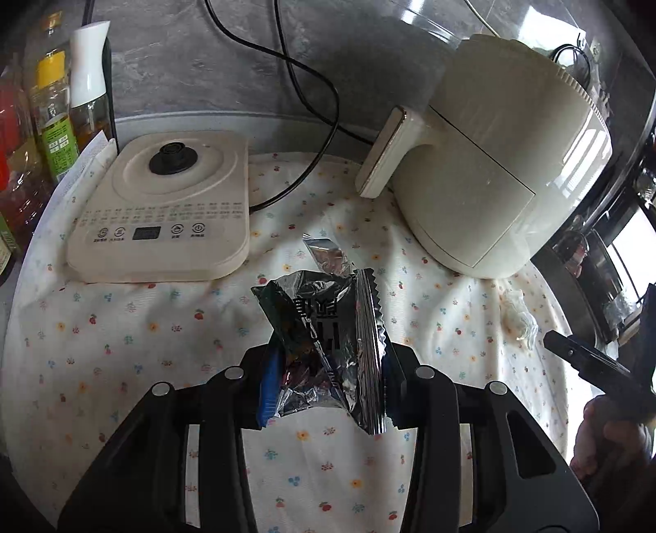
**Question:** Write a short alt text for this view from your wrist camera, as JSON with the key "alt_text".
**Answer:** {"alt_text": "Black gripper jaws holding a crumpled shiny wrapper above a patterned cloth, with white kitchen appliances and bottles behind."}

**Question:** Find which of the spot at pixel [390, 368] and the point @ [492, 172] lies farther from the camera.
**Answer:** The point @ [492, 172].

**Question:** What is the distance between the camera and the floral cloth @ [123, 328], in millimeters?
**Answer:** It's 131 mm away.

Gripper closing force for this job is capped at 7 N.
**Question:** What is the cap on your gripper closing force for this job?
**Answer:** Your gripper closing force is capped at 7 N.

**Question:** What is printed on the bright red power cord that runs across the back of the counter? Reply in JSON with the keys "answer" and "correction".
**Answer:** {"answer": null, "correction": "The cord running across the back is black, not bright red, and no printing can be seen on it."}

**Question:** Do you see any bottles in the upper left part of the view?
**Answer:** Yes, several bottles stand together in the upper left.

